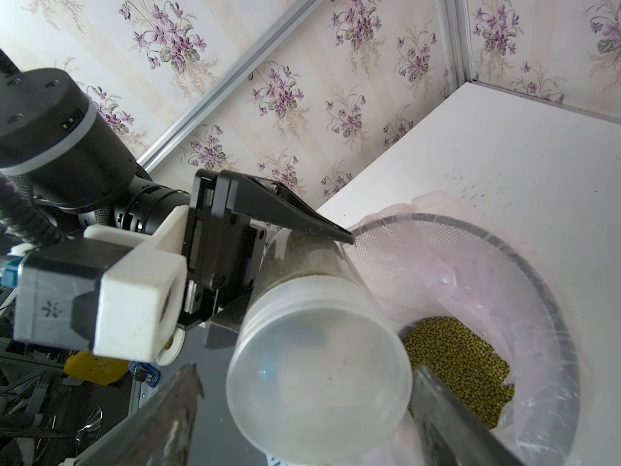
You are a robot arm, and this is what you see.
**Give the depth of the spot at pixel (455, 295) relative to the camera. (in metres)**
0.306

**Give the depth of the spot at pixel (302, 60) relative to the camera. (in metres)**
0.587

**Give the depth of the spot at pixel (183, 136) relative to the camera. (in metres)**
0.557

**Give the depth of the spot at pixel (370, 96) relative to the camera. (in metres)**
0.698

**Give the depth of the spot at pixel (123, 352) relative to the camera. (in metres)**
0.090

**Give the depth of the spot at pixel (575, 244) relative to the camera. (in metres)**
0.423

